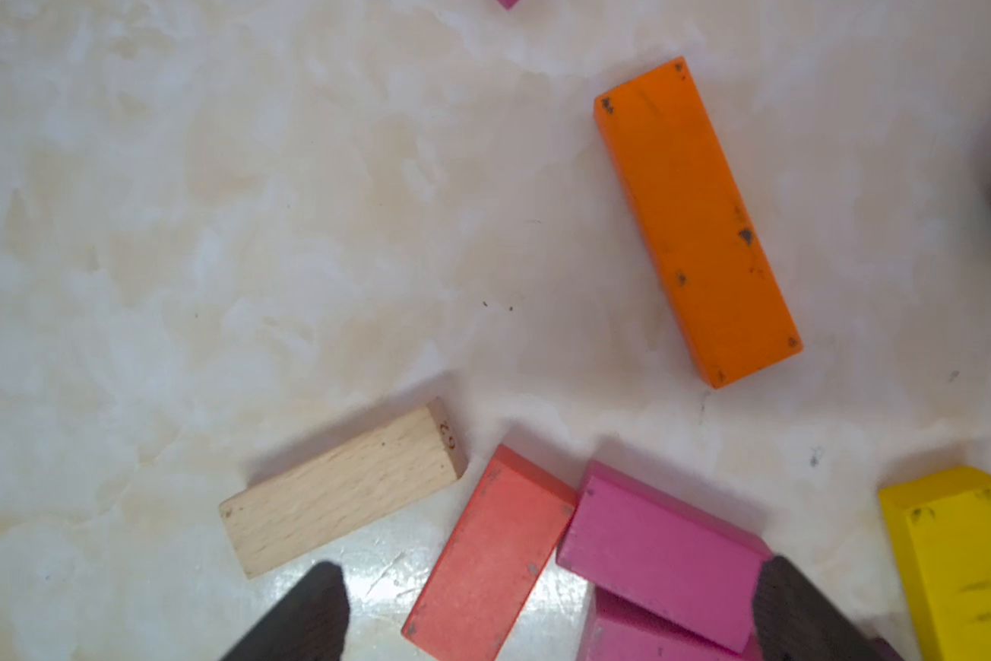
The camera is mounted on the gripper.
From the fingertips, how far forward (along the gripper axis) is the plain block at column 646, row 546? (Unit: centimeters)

4.5

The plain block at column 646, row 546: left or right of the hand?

right

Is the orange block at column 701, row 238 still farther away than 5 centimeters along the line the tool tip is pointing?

yep

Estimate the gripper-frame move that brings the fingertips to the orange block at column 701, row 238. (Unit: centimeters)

4.7 to the right / 3.5 up / 8.1 forward

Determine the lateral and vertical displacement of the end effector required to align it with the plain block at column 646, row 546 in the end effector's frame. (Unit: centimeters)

3.1 to the right / 4.4 down

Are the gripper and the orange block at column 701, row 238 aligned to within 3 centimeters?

nope

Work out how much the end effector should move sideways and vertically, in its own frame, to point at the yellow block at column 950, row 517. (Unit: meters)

0.117 to the right / 0.031 down

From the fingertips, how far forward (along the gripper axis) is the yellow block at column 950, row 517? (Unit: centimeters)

4.4

